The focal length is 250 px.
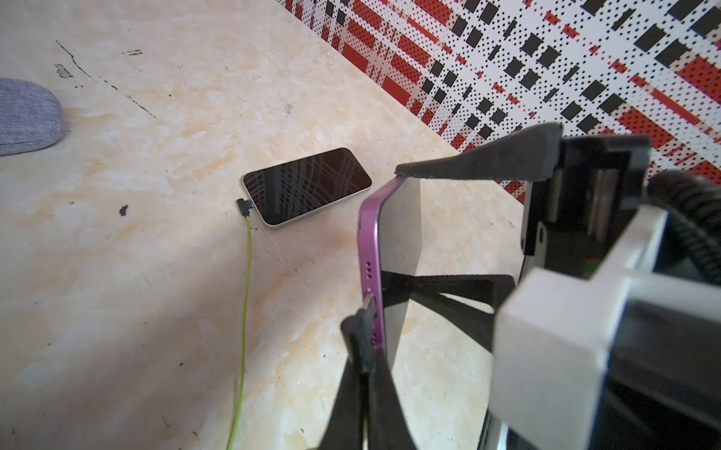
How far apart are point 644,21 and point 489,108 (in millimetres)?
195

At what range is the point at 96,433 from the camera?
16.1 cm

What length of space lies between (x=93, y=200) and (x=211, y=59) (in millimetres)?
247

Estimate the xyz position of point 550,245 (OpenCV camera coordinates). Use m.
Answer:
(0.085, 0.010, 0.116)

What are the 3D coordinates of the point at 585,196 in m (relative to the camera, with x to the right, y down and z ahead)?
(0.100, -0.011, 0.114)

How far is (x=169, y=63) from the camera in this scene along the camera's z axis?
33.3cm

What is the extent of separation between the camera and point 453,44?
1.440 ft

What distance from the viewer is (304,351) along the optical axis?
222 millimetres

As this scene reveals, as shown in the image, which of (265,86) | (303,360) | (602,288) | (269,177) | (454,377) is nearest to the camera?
(602,288)

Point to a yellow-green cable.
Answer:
(246, 312)

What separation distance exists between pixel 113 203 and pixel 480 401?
15.33 inches

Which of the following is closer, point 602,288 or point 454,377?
point 602,288

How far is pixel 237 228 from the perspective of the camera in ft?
0.835

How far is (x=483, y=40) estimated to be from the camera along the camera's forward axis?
41.2 cm

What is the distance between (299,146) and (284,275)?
6.71 inches

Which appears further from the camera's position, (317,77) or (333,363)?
(317,77)

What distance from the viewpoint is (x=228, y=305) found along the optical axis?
219mm

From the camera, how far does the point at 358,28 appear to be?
0.516 meters
